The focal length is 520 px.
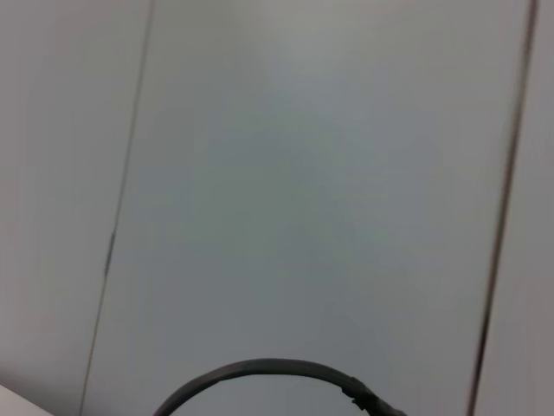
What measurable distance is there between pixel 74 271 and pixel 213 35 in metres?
0.302

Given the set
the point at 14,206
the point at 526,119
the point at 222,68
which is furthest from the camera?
the point at 14,206

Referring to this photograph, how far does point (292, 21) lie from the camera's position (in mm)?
482

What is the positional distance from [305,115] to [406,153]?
0.329 ft

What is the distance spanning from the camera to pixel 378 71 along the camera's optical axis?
0.437m

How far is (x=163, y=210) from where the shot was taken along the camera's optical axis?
0.543 m

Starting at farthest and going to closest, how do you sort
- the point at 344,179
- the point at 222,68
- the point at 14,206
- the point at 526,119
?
1. the point at 14,206
2. the point at 222,68
3. the point at 344,179
4. the point at 526,119

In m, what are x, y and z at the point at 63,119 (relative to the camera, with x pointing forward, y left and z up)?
(0.618, 0.256, 0.105)

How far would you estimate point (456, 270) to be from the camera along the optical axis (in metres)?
0.393

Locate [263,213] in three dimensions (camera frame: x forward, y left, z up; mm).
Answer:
(483, 18, -4)

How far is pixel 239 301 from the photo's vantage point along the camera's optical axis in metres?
0.488

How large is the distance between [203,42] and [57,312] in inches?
13.50

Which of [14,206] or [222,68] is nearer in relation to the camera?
[222,68]

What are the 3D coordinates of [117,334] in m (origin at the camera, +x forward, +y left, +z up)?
(0.560, 0.175, -0.132)

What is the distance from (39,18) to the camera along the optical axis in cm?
64.4

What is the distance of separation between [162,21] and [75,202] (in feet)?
0.735

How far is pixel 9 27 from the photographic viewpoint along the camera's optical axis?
66.7 cm

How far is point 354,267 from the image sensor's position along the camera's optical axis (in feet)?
1.425

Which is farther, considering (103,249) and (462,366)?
(103,249)

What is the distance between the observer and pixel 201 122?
1.726 feet

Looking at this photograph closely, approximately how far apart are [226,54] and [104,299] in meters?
0.291

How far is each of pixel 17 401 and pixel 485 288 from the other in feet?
1.652

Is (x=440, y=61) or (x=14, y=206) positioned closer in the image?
(x=440, y=61)
